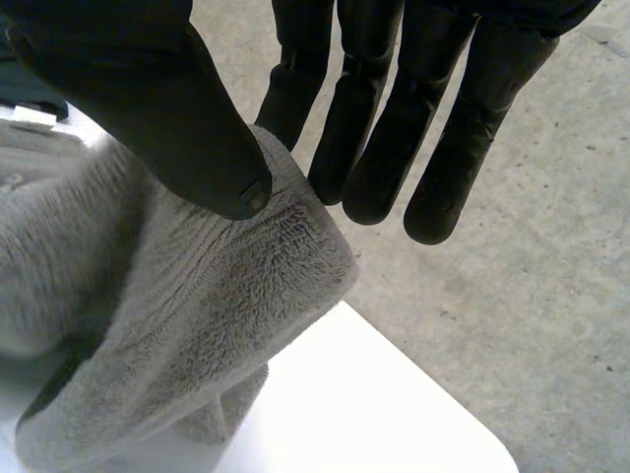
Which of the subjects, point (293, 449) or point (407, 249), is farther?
point (407, 249)

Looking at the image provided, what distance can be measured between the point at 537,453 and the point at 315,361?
17.45 inches

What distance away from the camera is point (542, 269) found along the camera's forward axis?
0.608m

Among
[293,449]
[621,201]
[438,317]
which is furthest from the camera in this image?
[438,317]

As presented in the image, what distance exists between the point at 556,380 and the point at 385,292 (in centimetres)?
30.5

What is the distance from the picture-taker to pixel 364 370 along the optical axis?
0.571 meters

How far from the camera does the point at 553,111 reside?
1.896 ft

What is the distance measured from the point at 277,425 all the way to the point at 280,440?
0.053 ft

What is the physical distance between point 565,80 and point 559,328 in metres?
0.380

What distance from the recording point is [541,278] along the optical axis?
610 millimetres

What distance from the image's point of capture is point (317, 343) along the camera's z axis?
552mm

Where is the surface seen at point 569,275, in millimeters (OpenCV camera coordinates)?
(400, 65, 596)

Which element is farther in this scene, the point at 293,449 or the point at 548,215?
the point at 548,215

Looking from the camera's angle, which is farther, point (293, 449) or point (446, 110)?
point (446, 110)

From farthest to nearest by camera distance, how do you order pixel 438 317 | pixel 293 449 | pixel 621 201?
pixel 438 317, pixel 621 201, pixel 293 449

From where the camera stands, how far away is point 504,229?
2.040ft

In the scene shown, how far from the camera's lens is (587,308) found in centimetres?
59.2

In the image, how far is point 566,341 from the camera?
608 millimetres

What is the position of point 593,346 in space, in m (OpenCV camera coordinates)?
(0.437, 0.175, 0.595)

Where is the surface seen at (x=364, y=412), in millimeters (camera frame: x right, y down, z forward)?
(67, 225, 487)

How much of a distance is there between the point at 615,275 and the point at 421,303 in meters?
0.289

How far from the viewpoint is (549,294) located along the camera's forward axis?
1.997ft

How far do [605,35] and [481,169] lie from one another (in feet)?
0.790
